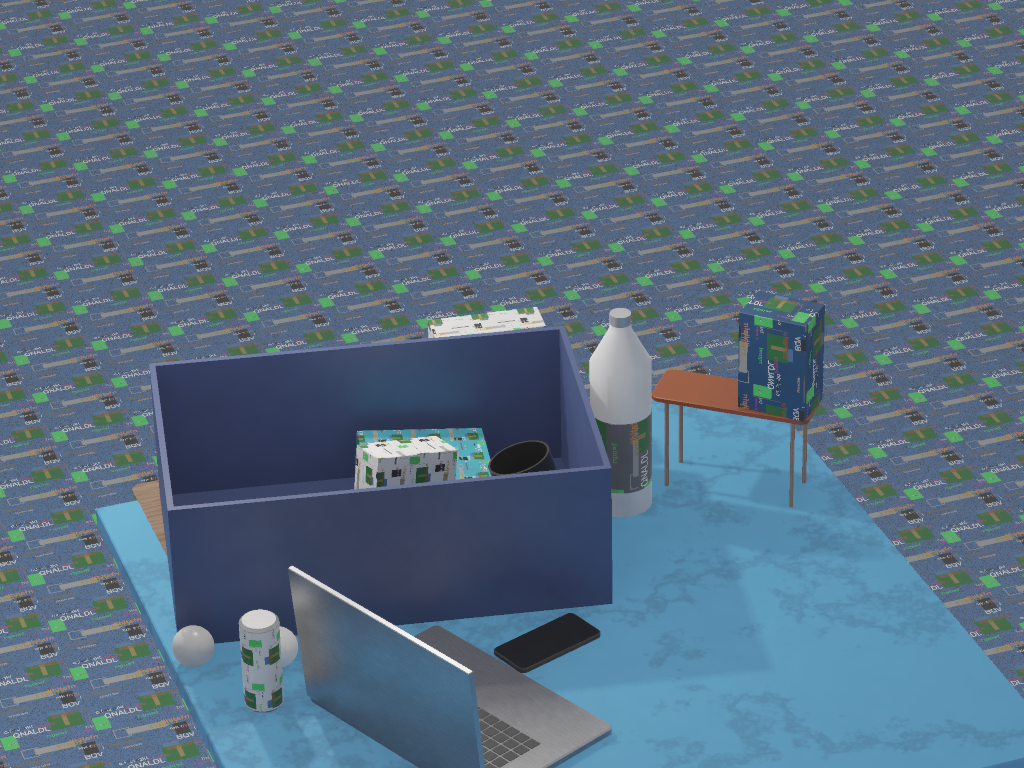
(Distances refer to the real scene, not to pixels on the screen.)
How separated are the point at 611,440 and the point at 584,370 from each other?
198.0cm

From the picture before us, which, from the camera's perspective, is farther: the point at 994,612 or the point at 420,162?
the point at 420,162

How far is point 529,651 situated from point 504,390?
51.3 centimetres

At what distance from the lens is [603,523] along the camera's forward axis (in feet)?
16.321

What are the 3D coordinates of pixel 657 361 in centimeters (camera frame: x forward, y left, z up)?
(717.6, -28.6, 4.4)

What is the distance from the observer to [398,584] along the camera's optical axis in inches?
195.86

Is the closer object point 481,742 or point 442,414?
point 481,742

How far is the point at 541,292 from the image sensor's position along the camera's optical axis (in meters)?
7.430

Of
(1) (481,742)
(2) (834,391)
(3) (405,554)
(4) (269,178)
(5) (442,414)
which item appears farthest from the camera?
(4) (269,178)

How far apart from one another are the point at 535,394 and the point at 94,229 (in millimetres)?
2586

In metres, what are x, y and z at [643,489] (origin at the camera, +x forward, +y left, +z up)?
(5.228, -0.188, -0.151)

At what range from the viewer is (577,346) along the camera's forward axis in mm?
7234

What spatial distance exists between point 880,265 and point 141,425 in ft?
5.195

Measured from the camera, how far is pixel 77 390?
23.375 ft

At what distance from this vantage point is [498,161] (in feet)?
26.071

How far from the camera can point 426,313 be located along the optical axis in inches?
289.90

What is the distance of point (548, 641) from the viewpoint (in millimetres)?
4952
